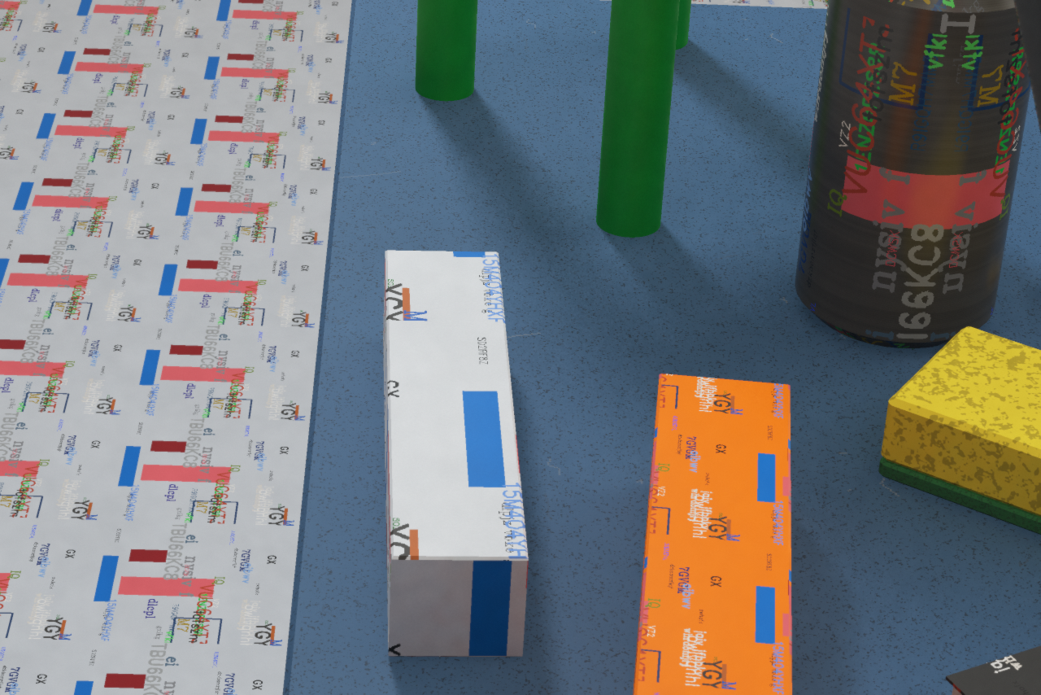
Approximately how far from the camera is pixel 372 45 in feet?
3.718

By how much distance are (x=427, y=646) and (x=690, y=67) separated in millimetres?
442

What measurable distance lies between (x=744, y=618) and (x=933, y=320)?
0.781ft

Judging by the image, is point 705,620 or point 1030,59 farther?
point 705,620

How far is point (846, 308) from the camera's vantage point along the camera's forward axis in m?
0.921

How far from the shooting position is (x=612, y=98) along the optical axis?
966 millimetres

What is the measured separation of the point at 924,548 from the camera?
81.9cm

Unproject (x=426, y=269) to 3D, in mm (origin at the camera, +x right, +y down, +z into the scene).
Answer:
(-32, -27, 886)

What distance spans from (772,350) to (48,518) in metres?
1.502

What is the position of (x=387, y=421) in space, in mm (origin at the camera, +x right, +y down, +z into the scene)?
(-42, 23, 816)

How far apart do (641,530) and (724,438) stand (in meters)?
0.050

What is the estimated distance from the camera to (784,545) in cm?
74.1

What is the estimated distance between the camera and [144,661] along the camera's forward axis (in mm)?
2152

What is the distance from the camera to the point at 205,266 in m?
2.739

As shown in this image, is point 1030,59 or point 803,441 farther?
point 803,441

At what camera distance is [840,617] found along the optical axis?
785 mm
